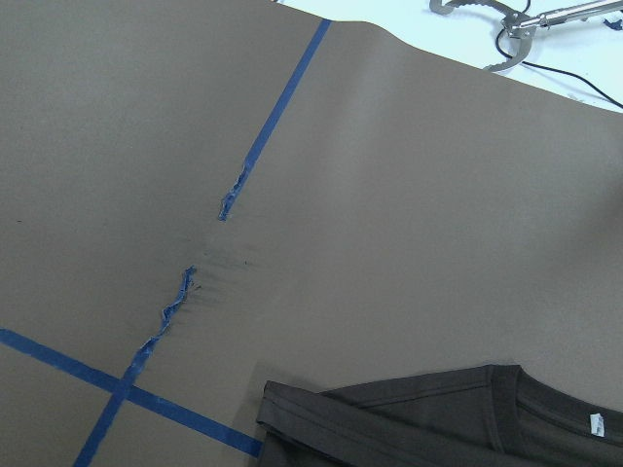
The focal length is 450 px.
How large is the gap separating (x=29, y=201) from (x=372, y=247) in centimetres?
28.4

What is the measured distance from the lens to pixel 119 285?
0.346 m

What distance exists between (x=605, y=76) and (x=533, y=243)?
387 mm

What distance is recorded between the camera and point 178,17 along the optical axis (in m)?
0.469

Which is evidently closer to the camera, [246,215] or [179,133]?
[246,215]

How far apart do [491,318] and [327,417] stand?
147mm

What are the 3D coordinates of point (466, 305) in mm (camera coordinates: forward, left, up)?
(355, -121, -55)

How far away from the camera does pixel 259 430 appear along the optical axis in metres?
0.309

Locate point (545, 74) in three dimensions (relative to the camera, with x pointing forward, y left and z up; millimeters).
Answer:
(607, -314, 218)

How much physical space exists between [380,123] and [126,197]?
236 mm

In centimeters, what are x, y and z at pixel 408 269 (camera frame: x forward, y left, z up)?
(36.5, -7.8, -2.7)

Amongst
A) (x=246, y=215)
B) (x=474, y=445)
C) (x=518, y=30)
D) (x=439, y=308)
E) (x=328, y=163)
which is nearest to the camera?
(x=474, y=445)

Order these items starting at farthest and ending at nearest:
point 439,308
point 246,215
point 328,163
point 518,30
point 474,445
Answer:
point 518,30 > point 328,163 > point 246,215 > point 439,308 > point 474,445

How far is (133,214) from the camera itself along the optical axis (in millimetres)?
372

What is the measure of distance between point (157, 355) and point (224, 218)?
0.119m

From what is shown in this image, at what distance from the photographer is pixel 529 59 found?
24.27 inches

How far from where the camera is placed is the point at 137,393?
0.314 m

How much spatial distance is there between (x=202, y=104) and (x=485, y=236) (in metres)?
0.280

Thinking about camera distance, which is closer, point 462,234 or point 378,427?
point 378,427

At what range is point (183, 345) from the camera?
1.083 ft

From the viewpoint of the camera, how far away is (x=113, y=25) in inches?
18.12

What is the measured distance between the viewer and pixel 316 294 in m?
0.352

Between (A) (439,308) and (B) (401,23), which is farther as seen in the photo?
(B) (401,23)
